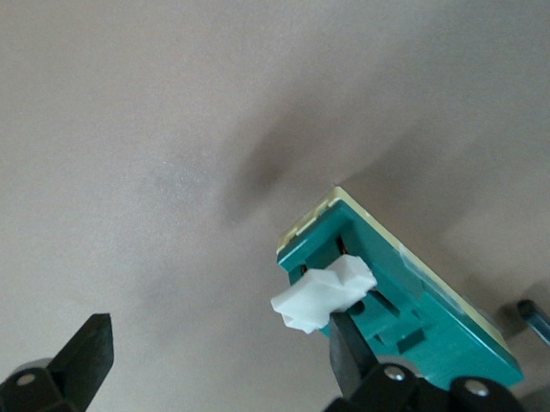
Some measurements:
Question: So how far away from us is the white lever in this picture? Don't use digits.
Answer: one hundred forty-one millimetres

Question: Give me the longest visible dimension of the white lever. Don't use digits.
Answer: forty-one millimetres

